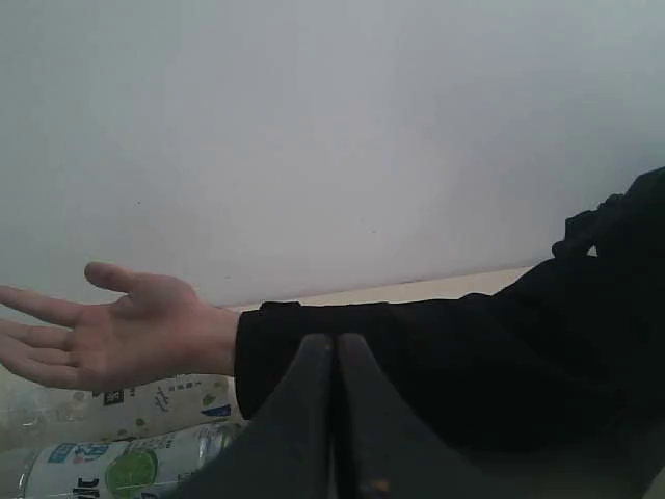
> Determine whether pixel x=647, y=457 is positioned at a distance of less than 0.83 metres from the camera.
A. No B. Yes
B.
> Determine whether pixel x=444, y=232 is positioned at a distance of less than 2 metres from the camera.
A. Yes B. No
A.
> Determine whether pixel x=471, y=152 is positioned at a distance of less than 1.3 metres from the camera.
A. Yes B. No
A.
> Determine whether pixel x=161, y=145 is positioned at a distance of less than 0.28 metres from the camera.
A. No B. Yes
A.
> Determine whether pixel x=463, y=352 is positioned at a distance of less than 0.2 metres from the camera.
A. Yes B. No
B.
